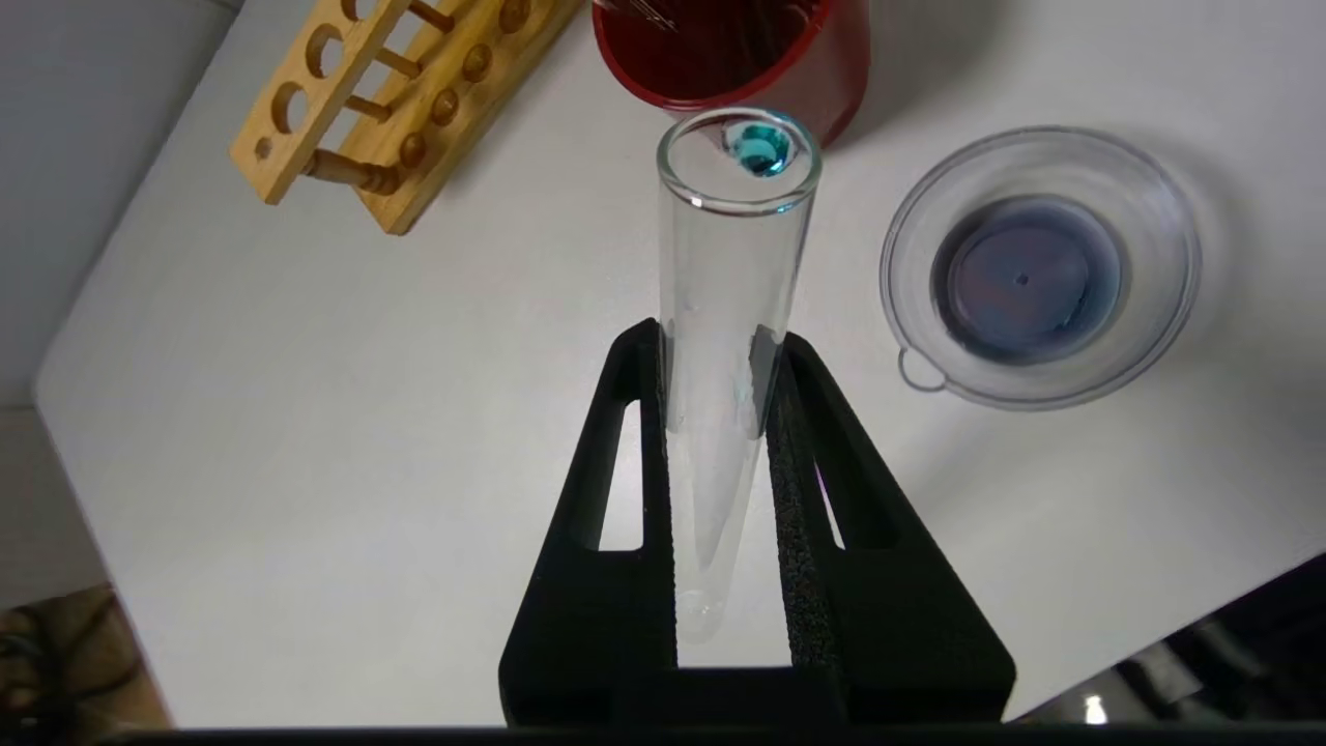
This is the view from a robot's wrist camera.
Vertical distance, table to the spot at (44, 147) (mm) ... 56
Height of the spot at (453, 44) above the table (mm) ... 15
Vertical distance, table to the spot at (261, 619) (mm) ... 0
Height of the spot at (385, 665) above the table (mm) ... 0
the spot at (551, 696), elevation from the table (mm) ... 224
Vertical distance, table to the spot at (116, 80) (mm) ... 38
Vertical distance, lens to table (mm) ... 279
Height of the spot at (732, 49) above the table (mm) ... 33
